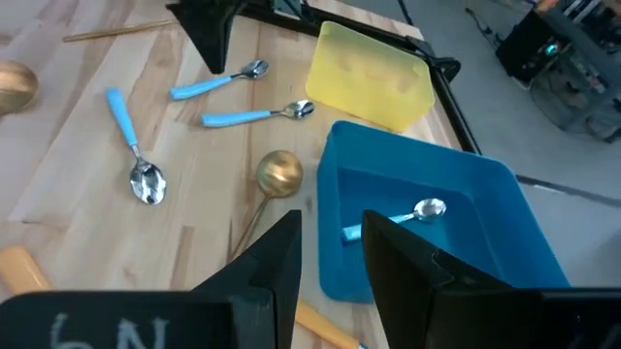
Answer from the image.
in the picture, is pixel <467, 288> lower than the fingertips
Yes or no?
Yes.
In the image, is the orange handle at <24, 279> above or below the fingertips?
Below.
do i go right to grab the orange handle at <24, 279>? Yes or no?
No.
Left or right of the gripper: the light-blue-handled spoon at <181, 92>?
left
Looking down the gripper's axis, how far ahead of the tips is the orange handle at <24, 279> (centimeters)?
8.7
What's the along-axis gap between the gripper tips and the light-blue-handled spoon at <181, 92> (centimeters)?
29.3
